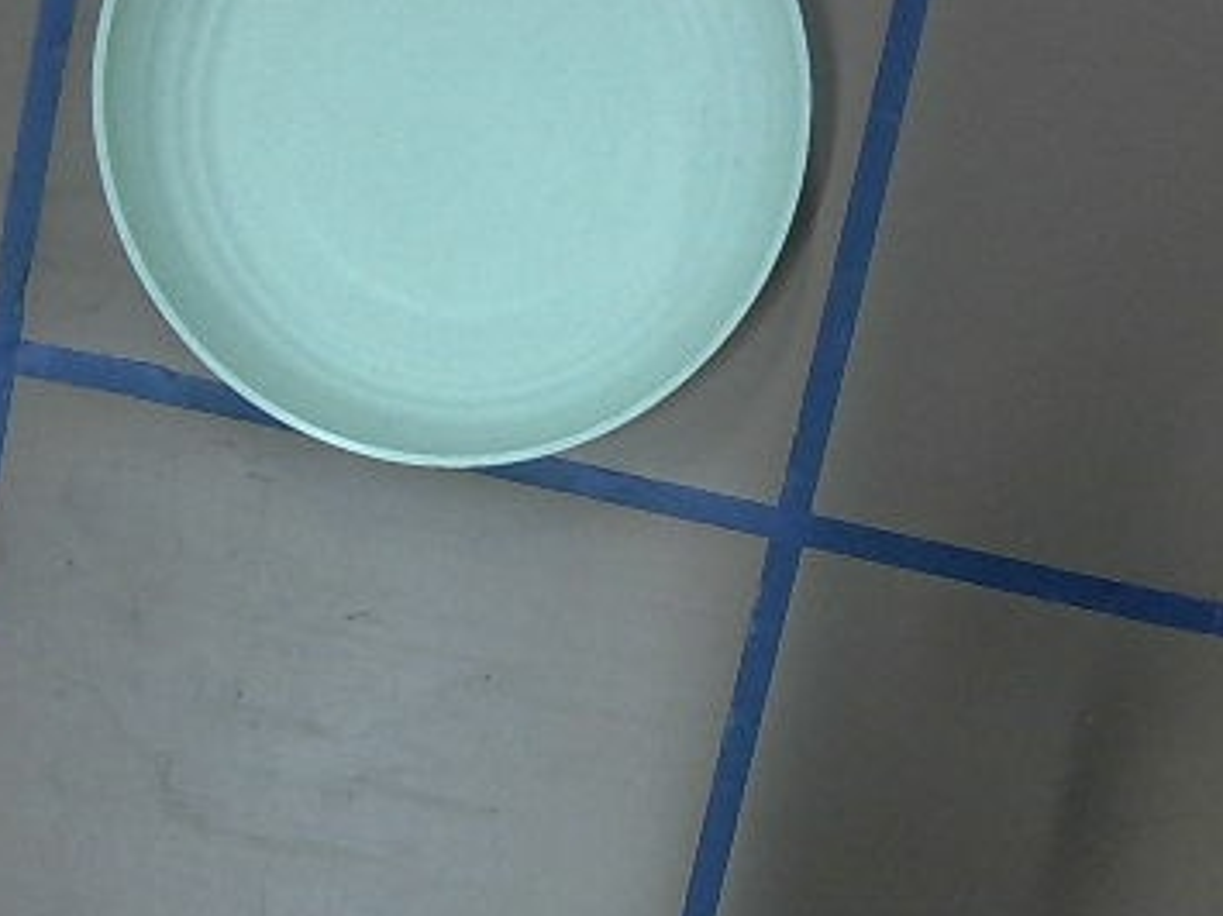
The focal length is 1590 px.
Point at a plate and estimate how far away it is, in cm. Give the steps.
Location: (453, 49)
Endpoints: (98, 115), (807, 115)
Apparent size = 807 − 98 = 709 px
Real size ≈ 20.0 cm
Distance from the camera = focal length × real size ÷ apparent size = 1590 × 20.0 ÷ 709 = 44.9 cm
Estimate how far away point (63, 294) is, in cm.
47.7
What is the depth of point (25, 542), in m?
0.48
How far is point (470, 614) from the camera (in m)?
0.48
